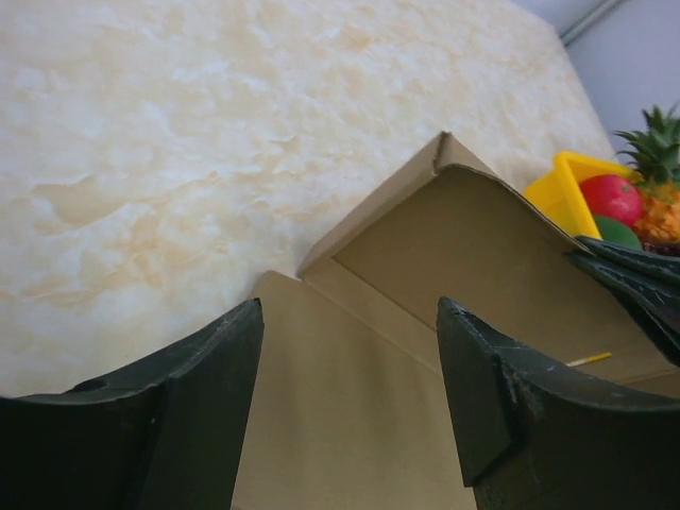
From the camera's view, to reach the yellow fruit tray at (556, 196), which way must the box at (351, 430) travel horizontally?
right
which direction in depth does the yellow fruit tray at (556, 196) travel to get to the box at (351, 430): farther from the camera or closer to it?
closer
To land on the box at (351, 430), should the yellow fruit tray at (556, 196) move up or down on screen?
down
